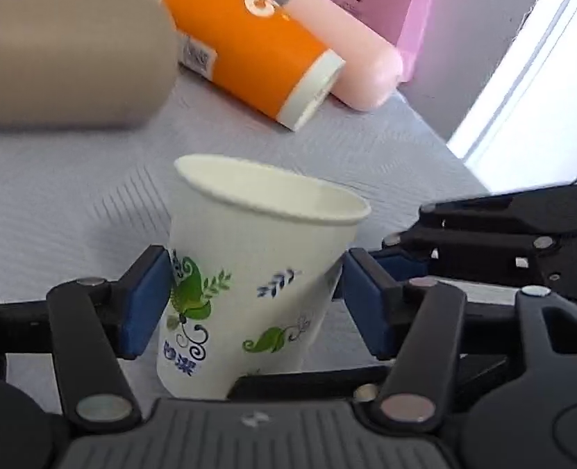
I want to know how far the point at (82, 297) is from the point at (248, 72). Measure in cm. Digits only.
23.9
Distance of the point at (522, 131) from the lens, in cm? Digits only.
105.7
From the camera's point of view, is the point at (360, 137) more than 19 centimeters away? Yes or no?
Yes.
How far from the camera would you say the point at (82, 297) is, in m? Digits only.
0.100
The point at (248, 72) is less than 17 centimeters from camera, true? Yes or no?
No.
